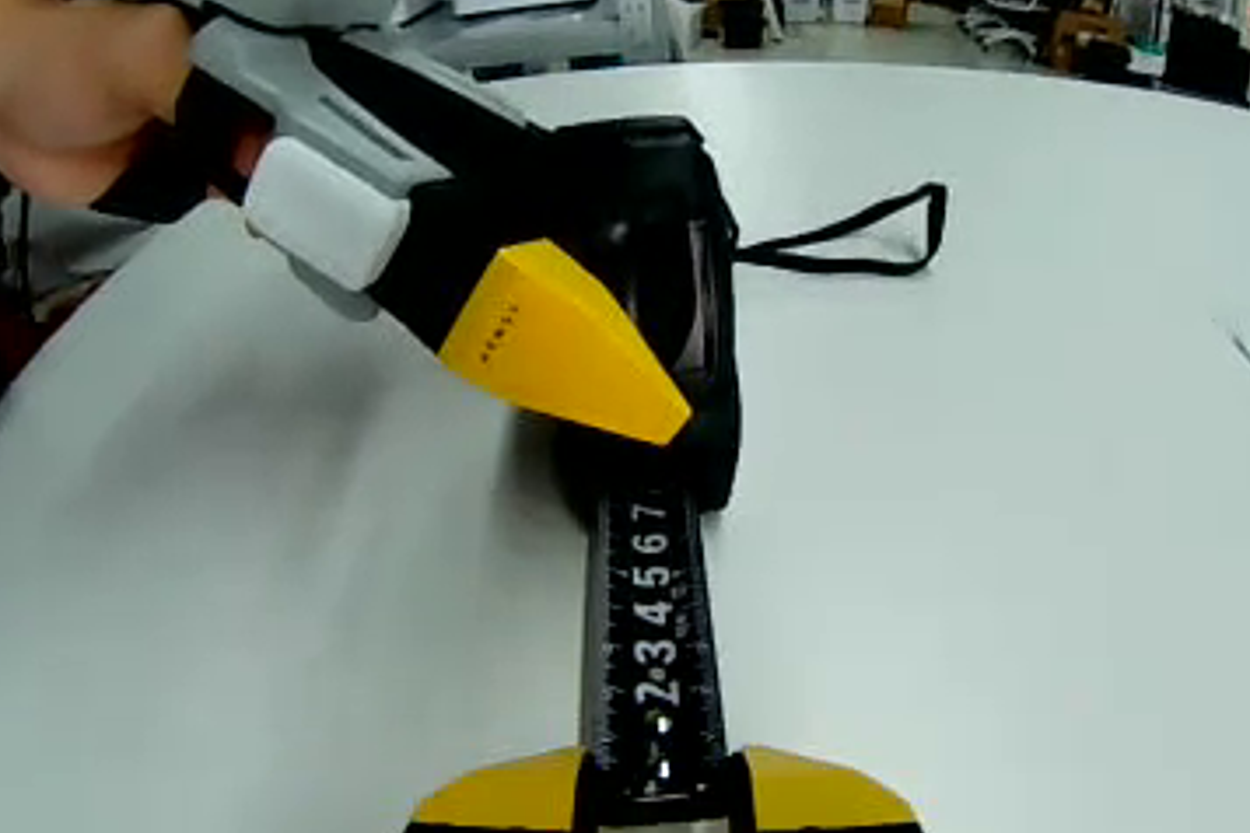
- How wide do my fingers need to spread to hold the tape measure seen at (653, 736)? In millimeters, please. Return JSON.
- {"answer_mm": 23}
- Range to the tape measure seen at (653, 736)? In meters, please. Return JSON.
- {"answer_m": 0.118}
